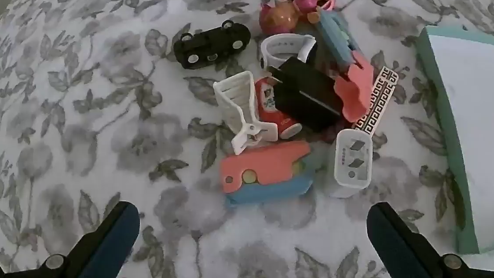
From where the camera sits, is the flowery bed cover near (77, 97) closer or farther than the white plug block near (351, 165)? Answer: farther
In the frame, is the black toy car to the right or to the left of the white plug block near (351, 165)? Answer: left
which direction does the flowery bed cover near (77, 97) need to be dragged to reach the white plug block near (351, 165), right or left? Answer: right
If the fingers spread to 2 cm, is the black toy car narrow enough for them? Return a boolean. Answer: false
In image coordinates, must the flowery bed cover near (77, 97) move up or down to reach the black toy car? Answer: up
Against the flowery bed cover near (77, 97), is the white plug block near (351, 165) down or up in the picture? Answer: down
